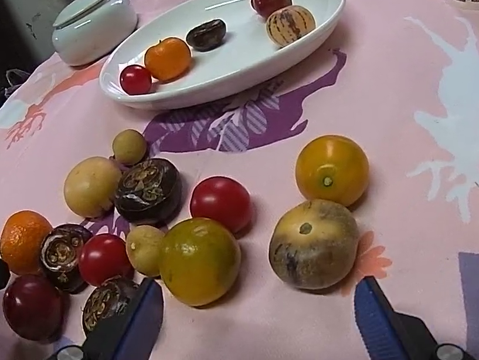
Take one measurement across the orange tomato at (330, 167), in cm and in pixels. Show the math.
Actual size ≈ 3.6 cm
Opposite edges: (296, 161), (368, 175)
Size in the image = √((368 − 296)² + (175 − 161)²) = 73 px
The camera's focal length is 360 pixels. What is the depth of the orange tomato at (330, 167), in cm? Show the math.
Distance = focal length × actual size ÷ size in the image = 360 × 3.6 ÷ 73 = 17.8 cm
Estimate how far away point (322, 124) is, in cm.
23.1
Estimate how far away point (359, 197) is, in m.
0.17
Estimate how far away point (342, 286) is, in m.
0.16
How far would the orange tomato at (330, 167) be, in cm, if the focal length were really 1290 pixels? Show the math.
Distance = focal length × actual size ÷ size in the image = 1290 × 3.6 ÷ 73 = 63.6 cm
